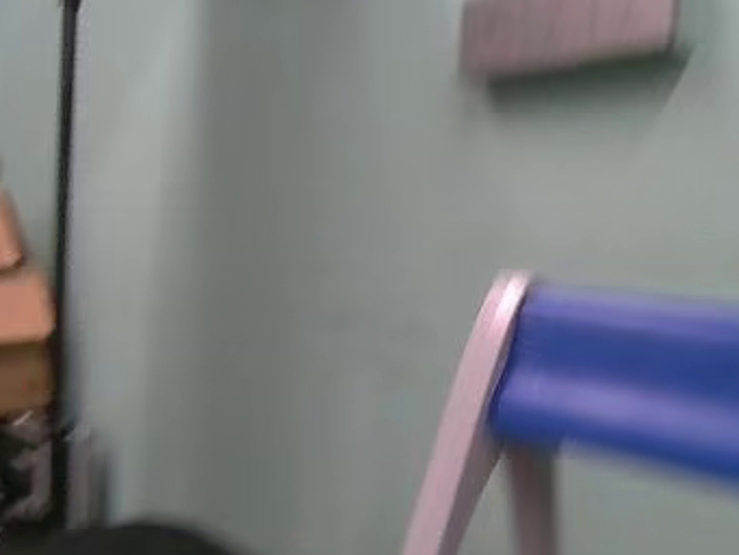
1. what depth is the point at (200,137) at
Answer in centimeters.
151.0 centimeters
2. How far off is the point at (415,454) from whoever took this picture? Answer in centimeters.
103.8 centimeters
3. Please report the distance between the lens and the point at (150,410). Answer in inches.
64.0 inches
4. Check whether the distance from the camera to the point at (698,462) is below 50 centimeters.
yes
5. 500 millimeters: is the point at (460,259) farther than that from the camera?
yes
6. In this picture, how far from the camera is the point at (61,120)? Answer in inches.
48.3 inches
